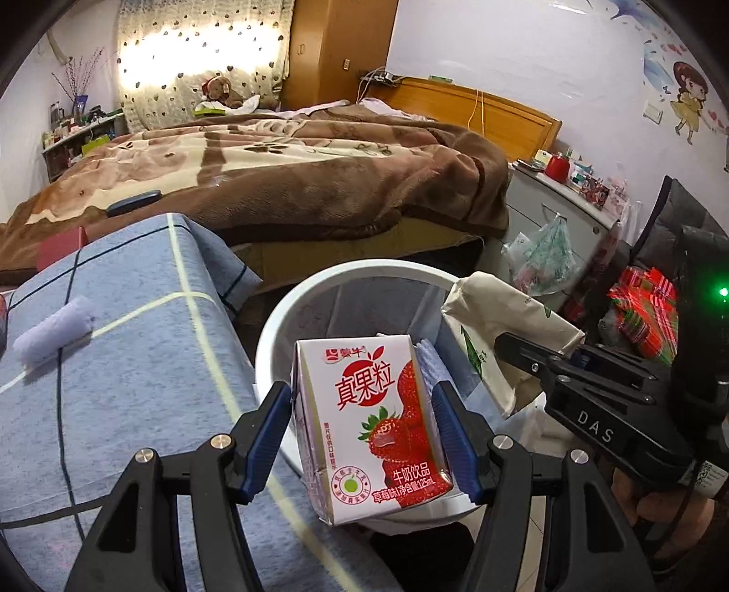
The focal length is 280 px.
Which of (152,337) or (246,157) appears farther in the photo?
(246,157)

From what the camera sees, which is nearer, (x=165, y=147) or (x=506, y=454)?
(x=506, y=454)

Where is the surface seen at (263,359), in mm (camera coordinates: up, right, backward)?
(-31, -68, -187)

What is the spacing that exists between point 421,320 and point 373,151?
2.327 feet

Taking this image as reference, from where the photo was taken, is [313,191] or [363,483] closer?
[363,483]

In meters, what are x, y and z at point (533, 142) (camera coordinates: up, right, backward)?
(0.755, 0.758, -0.883)

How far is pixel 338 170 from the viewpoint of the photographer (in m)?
0.592

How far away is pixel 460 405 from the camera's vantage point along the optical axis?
94mm

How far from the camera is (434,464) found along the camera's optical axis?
0.299ft

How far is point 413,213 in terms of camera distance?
702 mm

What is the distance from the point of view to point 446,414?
94 millimetres

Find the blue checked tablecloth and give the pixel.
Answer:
(114, 346)

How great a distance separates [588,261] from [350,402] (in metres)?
0.924

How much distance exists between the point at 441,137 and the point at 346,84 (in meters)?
1.180

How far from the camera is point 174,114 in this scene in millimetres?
1487

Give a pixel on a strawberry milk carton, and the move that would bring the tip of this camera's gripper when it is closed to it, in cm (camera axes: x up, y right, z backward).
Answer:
(372, 427), offset (-0.5, 0.4, 3.6)

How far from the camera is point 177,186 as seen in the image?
0.518m

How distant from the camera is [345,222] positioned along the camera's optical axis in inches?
23.66

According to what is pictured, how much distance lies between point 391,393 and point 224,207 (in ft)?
1.650
